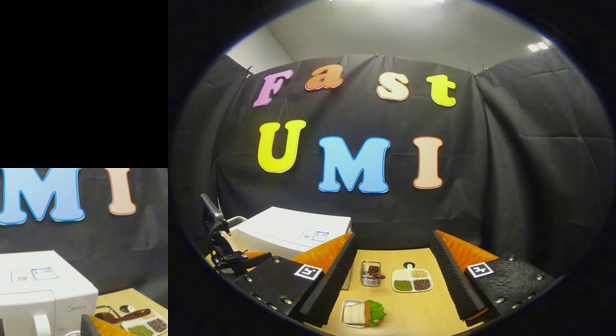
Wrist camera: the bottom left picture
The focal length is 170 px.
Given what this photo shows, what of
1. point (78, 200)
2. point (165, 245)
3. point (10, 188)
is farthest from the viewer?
point (165, 245)

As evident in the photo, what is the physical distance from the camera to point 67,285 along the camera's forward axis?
269 mm

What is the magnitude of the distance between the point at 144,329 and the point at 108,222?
511mm

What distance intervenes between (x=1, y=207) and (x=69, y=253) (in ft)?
1.09

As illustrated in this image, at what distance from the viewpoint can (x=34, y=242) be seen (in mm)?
609

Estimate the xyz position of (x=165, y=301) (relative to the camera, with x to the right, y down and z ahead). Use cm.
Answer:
(48.9, 31.5, 85.6)

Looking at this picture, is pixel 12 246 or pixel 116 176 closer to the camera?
pixel 12 246

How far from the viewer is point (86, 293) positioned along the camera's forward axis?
0.26m

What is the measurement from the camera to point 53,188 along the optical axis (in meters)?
0.61

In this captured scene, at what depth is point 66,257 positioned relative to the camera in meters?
0.68

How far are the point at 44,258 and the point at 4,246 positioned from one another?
246 mm

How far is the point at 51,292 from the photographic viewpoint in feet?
0.81

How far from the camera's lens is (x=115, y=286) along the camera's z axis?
78.7 cm

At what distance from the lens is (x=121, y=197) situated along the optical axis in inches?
29.38

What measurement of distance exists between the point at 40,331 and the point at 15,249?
435 mm

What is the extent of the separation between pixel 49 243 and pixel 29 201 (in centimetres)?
19.8

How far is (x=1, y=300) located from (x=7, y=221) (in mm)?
425

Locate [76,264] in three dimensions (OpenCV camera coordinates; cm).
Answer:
(-3.0, 6.1, 69.8)

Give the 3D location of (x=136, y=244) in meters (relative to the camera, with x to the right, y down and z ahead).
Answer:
(0.259, -0.039, 0.800)

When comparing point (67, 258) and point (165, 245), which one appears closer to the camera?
point (67, 258)

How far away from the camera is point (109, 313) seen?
421 millimetres

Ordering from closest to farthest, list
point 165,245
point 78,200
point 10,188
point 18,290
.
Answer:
point 18,290 < point 10,188 < point 78,200 < point 165,245

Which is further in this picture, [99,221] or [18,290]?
[99,221]
